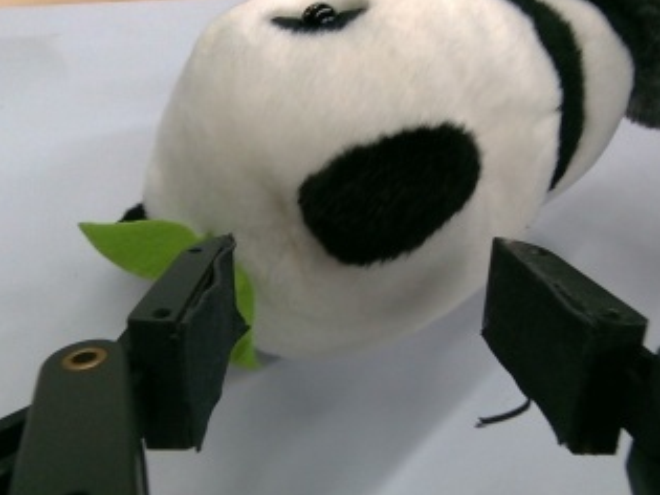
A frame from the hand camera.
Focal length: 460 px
If I drew a straight line from pixel [86, 204] to the green leaf at [139, 246], how long would it be?
A) 0.12 m
B) 0.08 m
B
is the green leaf at [139, 246] nearer to camera compared to pixel [86, 204]
A) No
B) Yes
B
How distant is pixel [168, 223] from pixel [487, 416]?
A) 0.15 m
B) 0.05 m
C) 0.10 m
D) 0.07 m
A
what is distance of pixel [533, 263] to the camera
A) 0.05 m
B) 0.16 m
C) 0.09 m
C
